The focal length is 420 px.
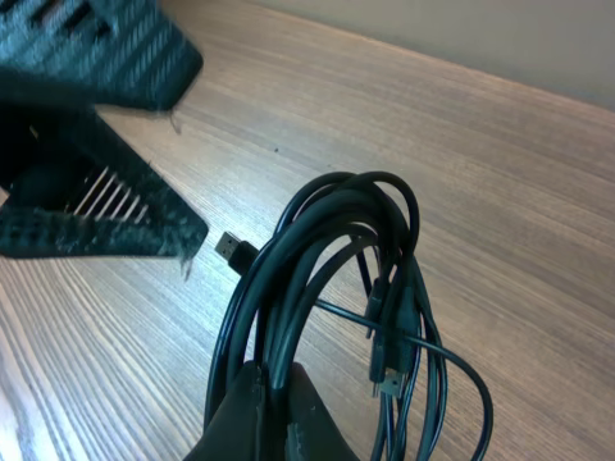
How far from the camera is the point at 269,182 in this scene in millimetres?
479

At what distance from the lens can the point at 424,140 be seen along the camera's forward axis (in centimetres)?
48.3

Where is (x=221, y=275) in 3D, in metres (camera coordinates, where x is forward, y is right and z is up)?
(0.418, -0.088, -0.046)

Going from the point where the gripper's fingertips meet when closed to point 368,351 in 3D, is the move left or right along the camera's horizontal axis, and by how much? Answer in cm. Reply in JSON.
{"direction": "right", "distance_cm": 5.9}

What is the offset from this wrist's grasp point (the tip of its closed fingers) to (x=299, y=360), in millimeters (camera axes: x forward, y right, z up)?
(268, 0, -79)

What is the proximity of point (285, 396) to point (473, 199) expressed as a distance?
393mm

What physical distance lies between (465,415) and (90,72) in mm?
343

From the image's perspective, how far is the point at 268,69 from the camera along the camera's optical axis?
1.970ft

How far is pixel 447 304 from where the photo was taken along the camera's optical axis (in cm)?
37.3

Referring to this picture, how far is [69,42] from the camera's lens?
6.6 centimetres

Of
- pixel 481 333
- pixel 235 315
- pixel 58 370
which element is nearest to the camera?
pixel 235 315

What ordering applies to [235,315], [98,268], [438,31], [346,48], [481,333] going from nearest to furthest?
[235,315] < [481,333] < [98,268] < [438,31] < [346,48]

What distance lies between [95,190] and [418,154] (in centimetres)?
38.7

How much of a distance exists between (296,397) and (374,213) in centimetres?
6.9

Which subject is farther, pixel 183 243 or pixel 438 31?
pixel 438 31

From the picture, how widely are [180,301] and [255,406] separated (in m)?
0.360

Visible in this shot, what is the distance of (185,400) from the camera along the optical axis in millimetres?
353

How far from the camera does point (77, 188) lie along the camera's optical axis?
149 mm

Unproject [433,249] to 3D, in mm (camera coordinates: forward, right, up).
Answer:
(404, 119, -18)

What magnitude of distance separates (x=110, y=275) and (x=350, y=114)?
341 millimetres

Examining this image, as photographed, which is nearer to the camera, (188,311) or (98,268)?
(188,311)

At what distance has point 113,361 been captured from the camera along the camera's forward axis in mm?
381

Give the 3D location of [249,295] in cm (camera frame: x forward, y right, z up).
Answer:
(9.8, -1.4, -1.5)

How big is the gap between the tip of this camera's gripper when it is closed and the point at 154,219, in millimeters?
82

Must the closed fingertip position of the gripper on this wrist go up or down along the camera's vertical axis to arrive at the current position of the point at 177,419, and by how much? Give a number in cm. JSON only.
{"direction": "down", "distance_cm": 12.6}

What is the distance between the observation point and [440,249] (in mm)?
403

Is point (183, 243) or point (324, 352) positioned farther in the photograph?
point (324, 352)
